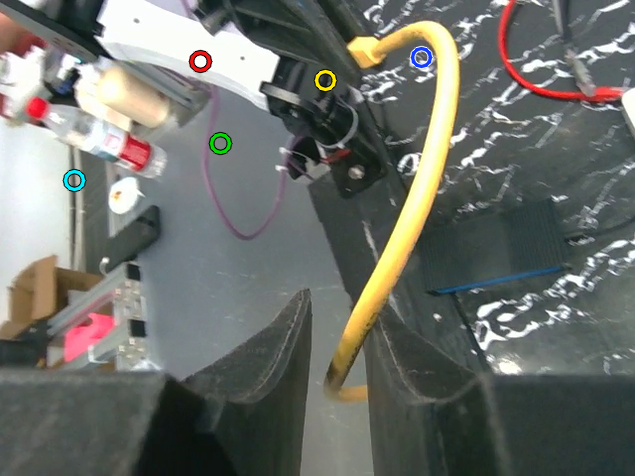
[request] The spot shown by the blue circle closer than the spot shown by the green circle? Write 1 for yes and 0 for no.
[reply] 1
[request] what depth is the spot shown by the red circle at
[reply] approx. 48.1 centimeters
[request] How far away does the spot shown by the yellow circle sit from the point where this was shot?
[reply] approx. 48.1 centimeters
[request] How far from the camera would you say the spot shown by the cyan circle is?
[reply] approx. 282.9 centimeters
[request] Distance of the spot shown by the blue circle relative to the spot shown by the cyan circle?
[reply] approx. 283.0 centimeters
